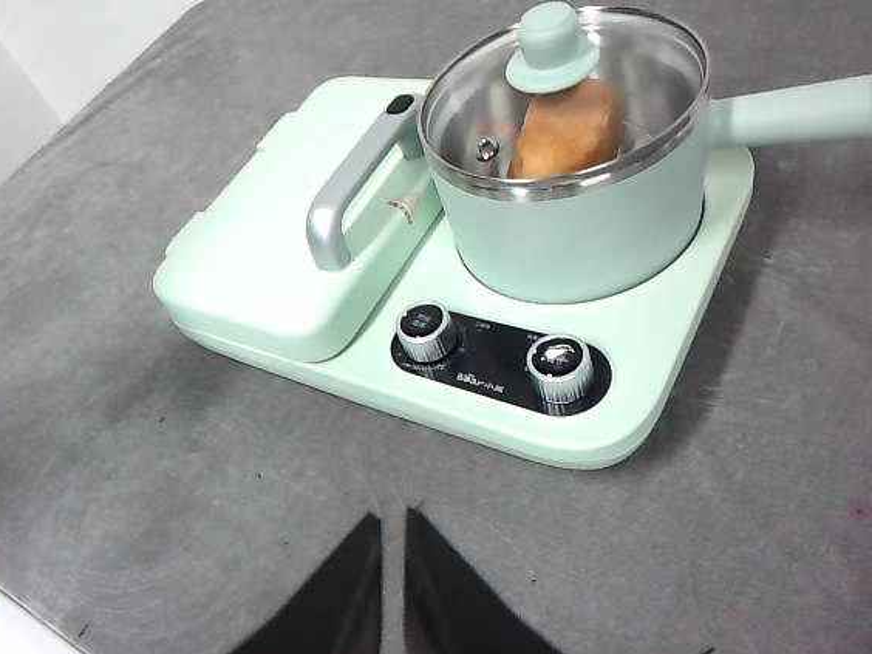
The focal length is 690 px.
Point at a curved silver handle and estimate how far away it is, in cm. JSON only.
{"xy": [330, 207], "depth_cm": 42.3}
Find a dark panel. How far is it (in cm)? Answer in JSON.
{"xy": [501, 364], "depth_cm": 39.7}
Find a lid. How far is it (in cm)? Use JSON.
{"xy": [563, 98], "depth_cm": 38.0}
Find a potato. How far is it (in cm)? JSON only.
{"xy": [569, 132], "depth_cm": 37.4}
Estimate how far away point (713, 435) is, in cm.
39.2
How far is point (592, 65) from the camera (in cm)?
35.8
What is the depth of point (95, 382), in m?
0.580
